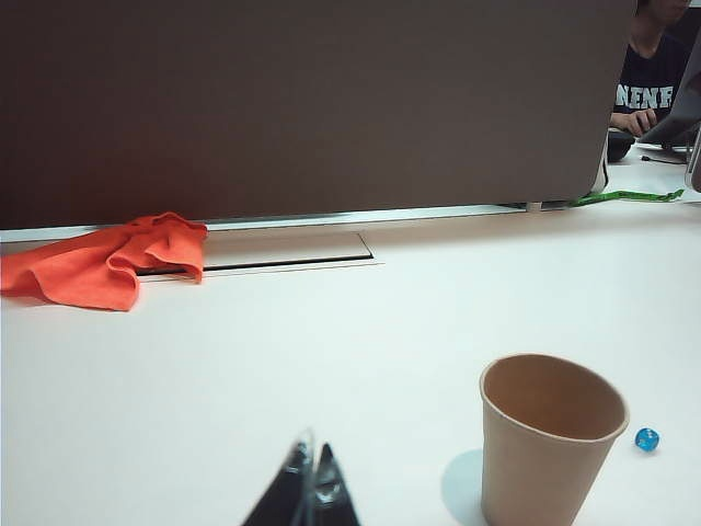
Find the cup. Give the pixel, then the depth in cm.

(548,444), 24.6 cm

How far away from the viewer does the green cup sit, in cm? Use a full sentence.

This photo doesn't show any green cup.

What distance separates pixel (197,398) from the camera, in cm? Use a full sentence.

In camera coordinates, pixel (197,398) has a depth of 40.3 cm.

